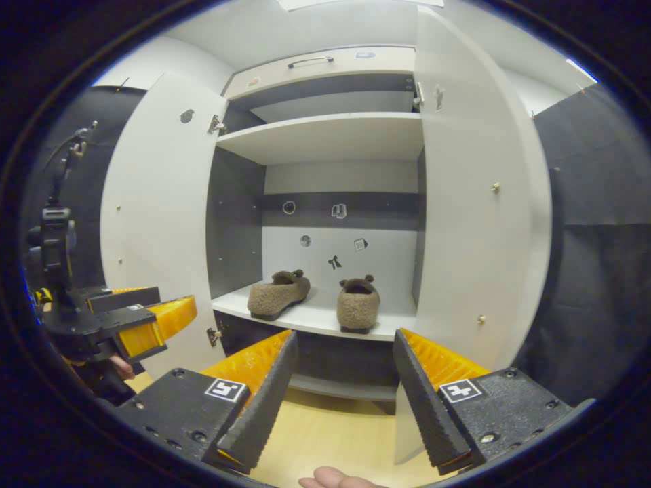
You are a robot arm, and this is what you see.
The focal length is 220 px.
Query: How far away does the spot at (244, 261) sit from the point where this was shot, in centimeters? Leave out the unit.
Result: 61.9
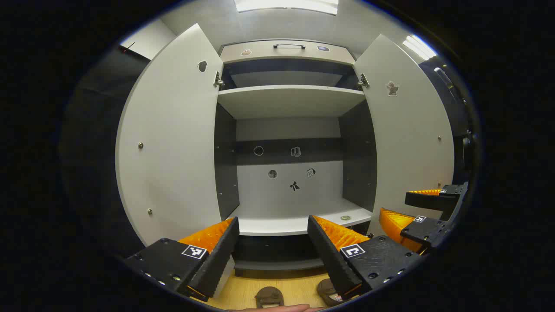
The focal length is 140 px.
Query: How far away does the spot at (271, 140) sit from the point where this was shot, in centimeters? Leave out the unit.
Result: 60.9
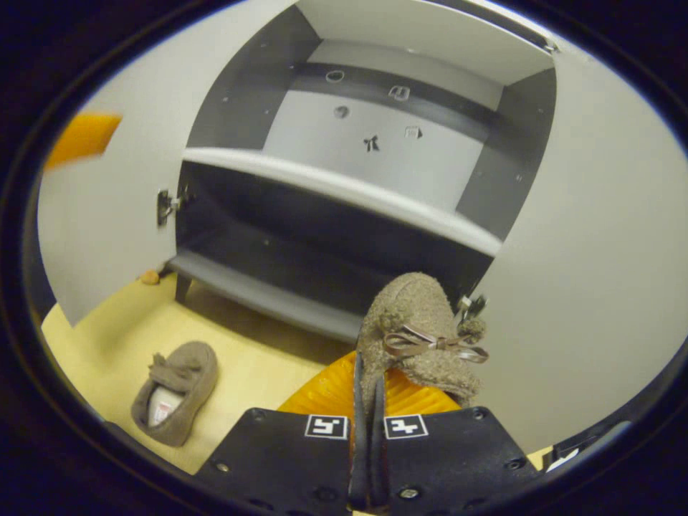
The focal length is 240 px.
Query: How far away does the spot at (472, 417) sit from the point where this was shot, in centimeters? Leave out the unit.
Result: 5.3
